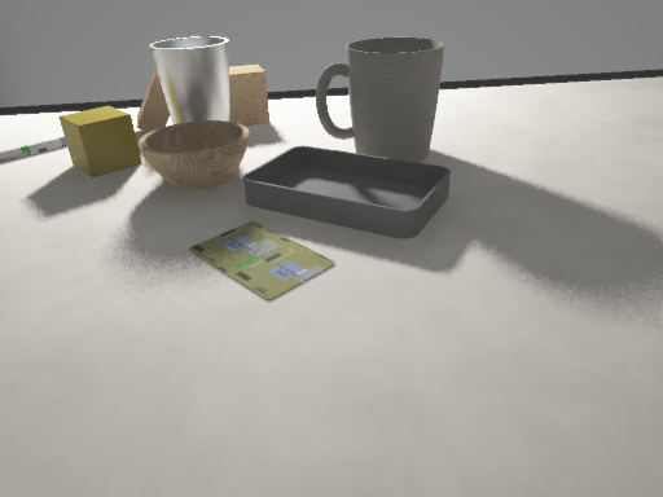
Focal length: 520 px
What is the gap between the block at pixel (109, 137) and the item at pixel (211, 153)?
31 mm
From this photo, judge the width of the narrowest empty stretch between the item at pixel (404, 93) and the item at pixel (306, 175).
25 mm
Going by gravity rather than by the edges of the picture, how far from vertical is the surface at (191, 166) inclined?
20 degrees
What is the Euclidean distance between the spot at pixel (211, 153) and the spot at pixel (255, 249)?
104 mm
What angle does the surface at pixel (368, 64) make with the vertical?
1 degree
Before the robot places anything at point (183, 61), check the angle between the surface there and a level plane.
84 degrees
